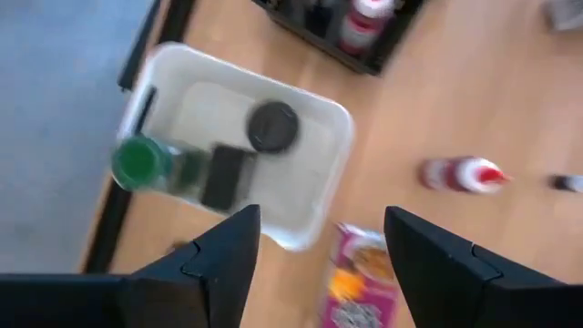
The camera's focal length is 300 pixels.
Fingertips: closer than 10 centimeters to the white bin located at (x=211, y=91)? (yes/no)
no
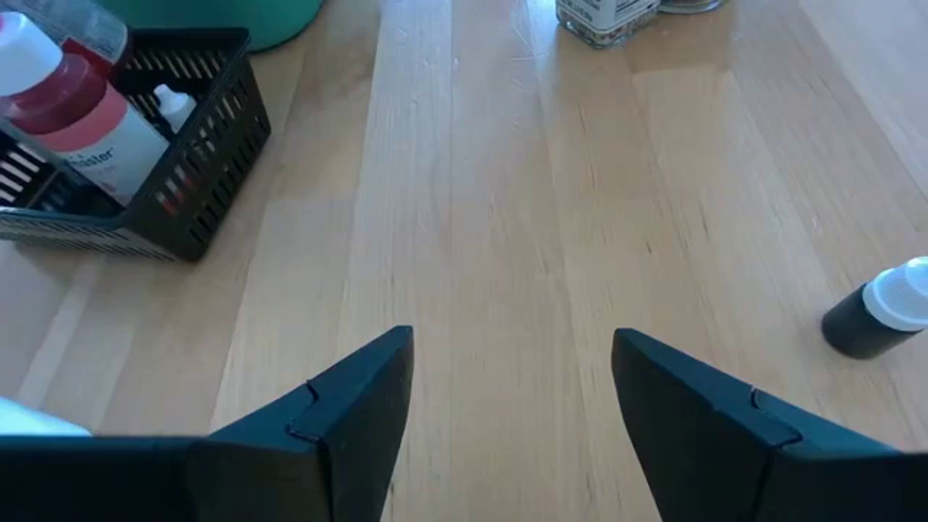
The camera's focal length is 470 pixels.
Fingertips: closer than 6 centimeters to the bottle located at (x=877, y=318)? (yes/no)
no
